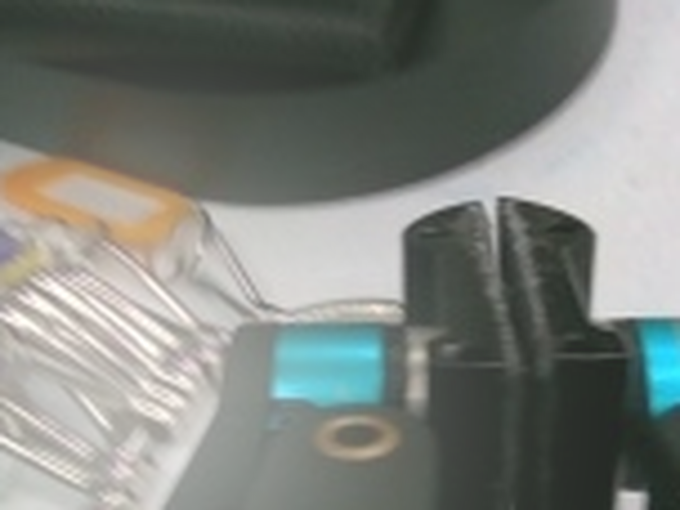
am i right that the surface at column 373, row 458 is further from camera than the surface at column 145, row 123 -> no
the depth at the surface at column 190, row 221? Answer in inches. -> ~8.2in
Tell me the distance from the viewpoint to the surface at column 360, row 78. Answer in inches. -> ~7.6in
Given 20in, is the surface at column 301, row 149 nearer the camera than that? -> yes
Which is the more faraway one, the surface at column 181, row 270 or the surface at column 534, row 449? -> the surface at column 181, row 270
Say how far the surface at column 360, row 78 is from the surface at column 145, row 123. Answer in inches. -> ~1.9in
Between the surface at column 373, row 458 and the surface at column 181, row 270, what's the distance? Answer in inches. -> ~5.3in
